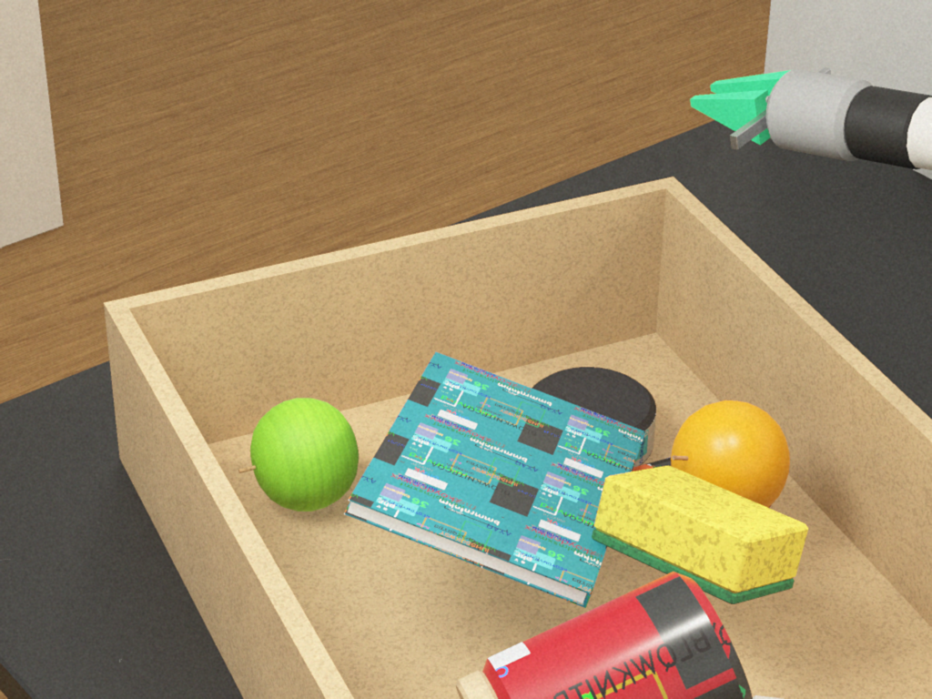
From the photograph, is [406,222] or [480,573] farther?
[406,222]

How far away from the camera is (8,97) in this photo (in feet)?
8.871

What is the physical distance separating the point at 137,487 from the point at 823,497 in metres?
0.432

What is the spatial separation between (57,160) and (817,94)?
177.1 cm

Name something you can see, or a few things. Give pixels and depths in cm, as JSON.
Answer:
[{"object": "book", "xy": [497, 477], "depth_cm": 121.4}]

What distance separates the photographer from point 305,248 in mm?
2814

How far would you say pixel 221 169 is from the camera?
2987 millimetres

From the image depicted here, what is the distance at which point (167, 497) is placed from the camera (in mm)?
1261

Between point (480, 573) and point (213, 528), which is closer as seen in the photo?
point (213, 528)

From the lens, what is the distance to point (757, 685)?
1.200 m

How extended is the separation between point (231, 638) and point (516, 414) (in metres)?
0.227

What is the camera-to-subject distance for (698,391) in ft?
4.719

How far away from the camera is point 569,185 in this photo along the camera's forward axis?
1.677 metres

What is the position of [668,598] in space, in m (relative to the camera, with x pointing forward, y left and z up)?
(1.051, -0.100, -0.123)

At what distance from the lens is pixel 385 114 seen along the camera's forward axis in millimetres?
3129

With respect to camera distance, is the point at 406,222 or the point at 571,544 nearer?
the point at 571,544

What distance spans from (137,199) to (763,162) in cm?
139.0

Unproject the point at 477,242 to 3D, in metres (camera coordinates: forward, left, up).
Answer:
(1.390, -0.007, 0.070)
